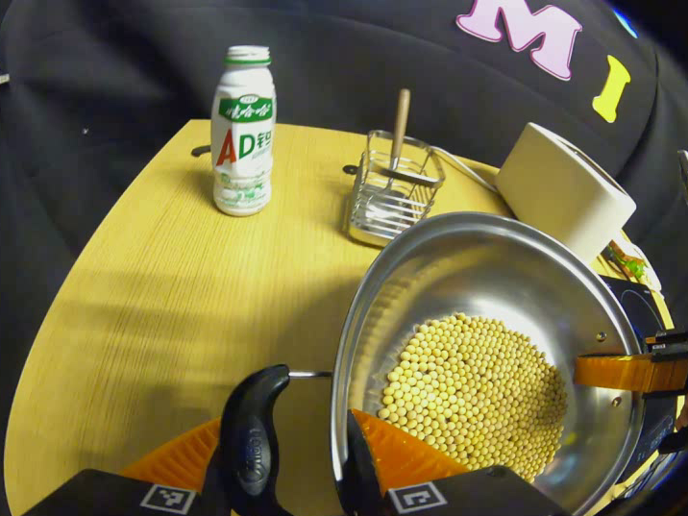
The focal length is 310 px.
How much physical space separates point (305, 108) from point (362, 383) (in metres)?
0.573

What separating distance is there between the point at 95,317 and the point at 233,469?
198 millimetres

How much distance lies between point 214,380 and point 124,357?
0.074 m

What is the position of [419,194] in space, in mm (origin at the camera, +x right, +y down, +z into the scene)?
(73, -68, 282)

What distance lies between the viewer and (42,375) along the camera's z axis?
0.130 meters

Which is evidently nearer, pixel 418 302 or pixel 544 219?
pixel 418 302

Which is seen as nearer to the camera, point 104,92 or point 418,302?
point 418,302

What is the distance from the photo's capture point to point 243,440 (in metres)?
0.087

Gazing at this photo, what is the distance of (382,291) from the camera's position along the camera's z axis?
0.169 metres

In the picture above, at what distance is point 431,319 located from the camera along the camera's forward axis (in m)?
0.221

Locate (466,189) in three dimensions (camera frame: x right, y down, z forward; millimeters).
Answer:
(211, -131, 483)

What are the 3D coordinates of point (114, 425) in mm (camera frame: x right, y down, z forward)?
(-149, 129, 134)

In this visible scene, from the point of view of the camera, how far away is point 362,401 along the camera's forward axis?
162 millimetres

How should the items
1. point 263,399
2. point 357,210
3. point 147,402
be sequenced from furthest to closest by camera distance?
point 357,210
point 147,402
point 263,399

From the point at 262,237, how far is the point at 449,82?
559mm

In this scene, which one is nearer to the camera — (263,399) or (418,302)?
(263,399)

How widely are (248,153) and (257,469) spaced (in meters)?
0.270

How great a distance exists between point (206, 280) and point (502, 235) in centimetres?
24.3

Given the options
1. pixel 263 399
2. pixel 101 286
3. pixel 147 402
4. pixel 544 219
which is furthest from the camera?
pixel 544 219

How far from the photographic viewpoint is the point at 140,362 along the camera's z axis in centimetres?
17.5

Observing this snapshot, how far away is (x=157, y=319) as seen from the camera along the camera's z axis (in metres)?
0.205

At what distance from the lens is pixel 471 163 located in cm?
56.6

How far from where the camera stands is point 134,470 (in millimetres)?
58
